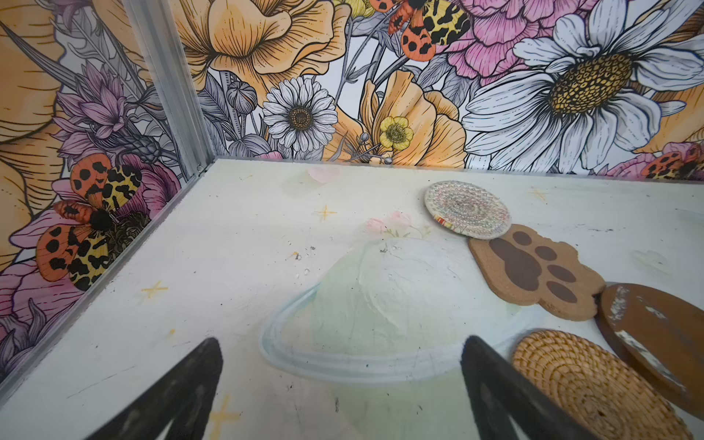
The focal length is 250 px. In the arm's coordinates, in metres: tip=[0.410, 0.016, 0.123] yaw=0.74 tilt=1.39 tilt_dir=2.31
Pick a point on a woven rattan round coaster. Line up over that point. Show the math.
Woven rattan round coaster: at (595, 387)
Where the gripper would land: below the picture
Error right in the picture ≈ 0.193 m
Error up in the picture ≈ 0.027 m
Picture right, in the arm's axes = (cos(yaw), sin(yaw)) = (cos(0.74), sin(0.74)) = (0.738, 0.674)
Picture up, in the arm's axes = (-sin(yaw), cos(yaw)) = (-0.674, 0.738)
Move = error right × picture right + error up × picture up = 0.193 × (0.738, 0.674) + 0.027 × (-0.674, 0.738) = (0.124, 0.150) m
Goal = tip + move = (0.410, 0.016) + (0.124, 0.150) = (0.534, 0.166) m
Length of the move = √(0.124² + 0.150²) = 0.195 m
Lined up to begin with (within 0.02 m)? 0.195 ≥ 0.02, so no
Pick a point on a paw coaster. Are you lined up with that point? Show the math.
Paw coaster: at (534, 271)
Where the gripper would land: below the picture
Error right in the picture ≈ 0.207 m
Error up in the picture ≈ 0.126 m
Picture right, in the arm's axes = (cos(yaw), sin(yaw)) = (cos(0.74), sin(0.74)) = (0.738, 0.674)
Picture up, in the arm's axes = (-sin(yaw), cos(yaw)) = (-0.674, 0.738)
Move = error right × picture right + error up × picture up = 0.207 × (0.738, 0.674) + 0.126 × (-0.674, 0.738) = (0.068, 0.233) m
Goal = tip + move = (0.410, 0.016) + (0.068, 0.233) = (0.478, 0.249) m
Length of the move = √(0.068² + 0.233²) = 0.243 m
Lined up (within 0.02 m)? 0.243 ≥ 0.02, so no
